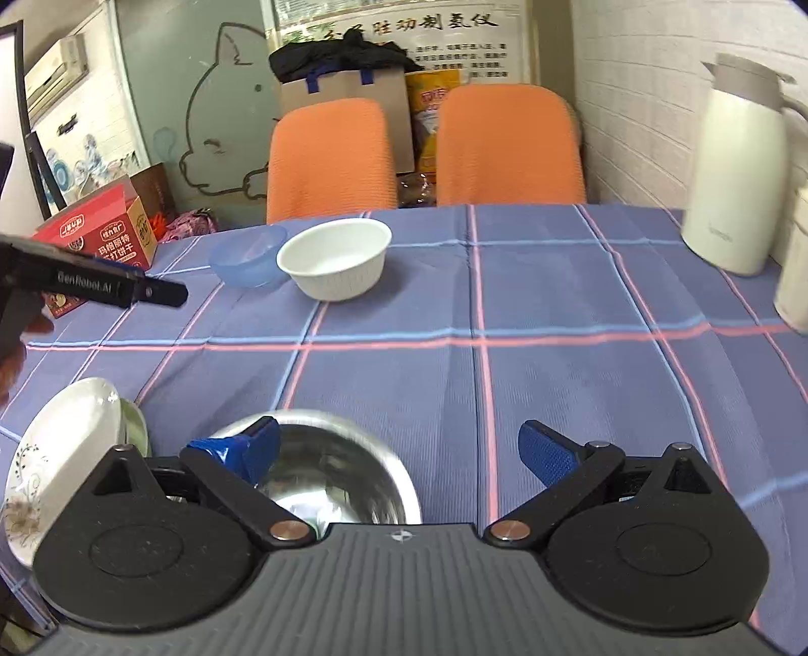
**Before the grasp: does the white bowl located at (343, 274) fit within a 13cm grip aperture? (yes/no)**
Yes.

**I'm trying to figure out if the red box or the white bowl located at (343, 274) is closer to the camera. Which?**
white bowl

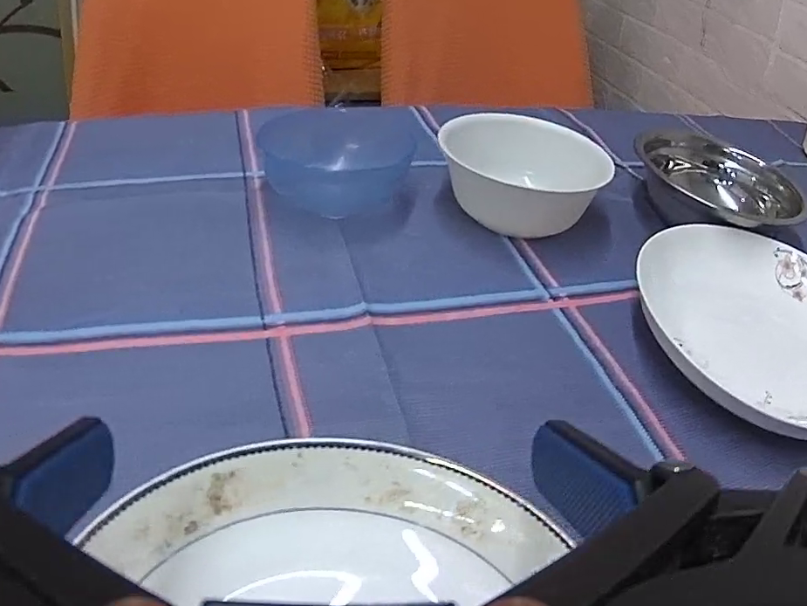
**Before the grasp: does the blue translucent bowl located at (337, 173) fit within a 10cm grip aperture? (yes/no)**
Yes.

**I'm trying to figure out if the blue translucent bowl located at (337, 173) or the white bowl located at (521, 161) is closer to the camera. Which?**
blue translucent bowl

